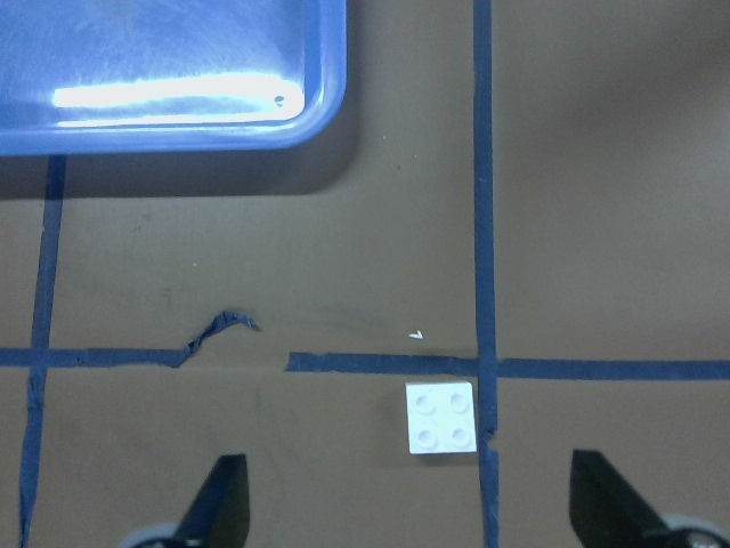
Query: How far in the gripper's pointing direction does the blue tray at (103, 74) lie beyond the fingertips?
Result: 161mm
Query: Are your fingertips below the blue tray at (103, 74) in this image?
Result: Yes
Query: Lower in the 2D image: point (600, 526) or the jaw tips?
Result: Point (600, 526)
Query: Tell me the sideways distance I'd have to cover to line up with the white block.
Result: 22mm right
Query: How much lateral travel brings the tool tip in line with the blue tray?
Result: 164mm left
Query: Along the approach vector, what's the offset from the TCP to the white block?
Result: 90mm
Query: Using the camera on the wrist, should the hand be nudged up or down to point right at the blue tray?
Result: Up
